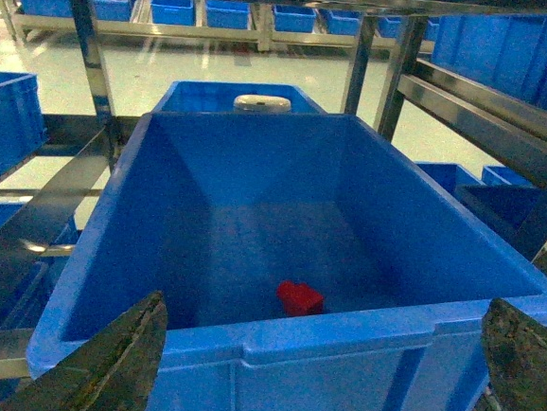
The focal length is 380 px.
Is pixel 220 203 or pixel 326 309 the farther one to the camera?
pixel 220 203

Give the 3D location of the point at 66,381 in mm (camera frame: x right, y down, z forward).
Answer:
(-37, 31, 67)

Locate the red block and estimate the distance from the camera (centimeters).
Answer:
(299, 297), 45.9 centimeters

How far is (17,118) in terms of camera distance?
88.1 centimetres

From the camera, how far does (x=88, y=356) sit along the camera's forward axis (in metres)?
0.073

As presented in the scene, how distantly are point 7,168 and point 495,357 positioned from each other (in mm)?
975

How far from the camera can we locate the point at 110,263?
31.0 centimetres

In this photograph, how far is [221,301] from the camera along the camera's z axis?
49.2 cm

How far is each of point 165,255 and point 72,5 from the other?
627mm

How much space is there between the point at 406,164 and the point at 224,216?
12.91 inches

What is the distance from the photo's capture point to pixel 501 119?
65.2 centimetres

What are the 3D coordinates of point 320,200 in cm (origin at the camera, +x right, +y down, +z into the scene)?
(8.9, -1.0, 71.7)

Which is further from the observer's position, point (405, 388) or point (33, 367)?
point (405, 388)

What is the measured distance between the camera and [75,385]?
0.217 feet

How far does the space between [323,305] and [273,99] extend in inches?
21.87

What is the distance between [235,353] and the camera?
0.210 meters

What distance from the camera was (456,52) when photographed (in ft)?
3.210

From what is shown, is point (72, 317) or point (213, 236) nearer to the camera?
point (72, 317)
